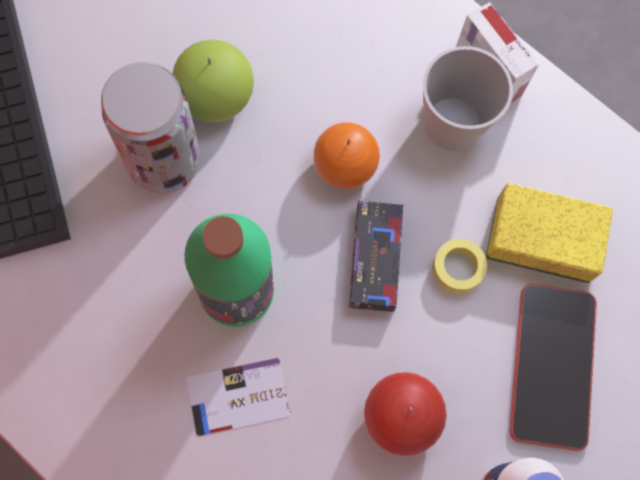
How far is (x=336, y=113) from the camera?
91.5cm

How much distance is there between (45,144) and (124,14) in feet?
0.530

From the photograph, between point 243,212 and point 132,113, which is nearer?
point 132,113

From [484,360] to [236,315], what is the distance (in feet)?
0.764

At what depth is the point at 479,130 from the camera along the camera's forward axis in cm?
83.6

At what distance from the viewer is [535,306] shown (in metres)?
0.857

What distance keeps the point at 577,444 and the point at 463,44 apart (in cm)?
39.6

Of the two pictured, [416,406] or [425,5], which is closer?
[416,406]

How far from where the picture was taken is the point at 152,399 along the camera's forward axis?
0.831 m

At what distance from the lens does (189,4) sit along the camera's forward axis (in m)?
0.945

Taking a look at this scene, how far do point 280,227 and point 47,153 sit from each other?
23.3cm

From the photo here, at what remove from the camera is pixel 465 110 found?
3.004ft

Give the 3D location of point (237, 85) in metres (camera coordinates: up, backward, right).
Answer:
(0.143, -0.855, -0.076)

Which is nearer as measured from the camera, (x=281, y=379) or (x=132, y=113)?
(x=132, y=113)

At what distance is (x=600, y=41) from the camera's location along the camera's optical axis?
1.659 m

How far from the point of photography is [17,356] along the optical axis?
2.751 feet

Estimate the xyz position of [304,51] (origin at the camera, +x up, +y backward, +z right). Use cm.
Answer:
(19.0, -93.3, -1.6)

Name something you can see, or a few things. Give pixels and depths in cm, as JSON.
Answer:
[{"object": "bottle", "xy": [231, 269], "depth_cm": 71.4}, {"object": "jar", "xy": [151, 126], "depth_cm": 75.2}]
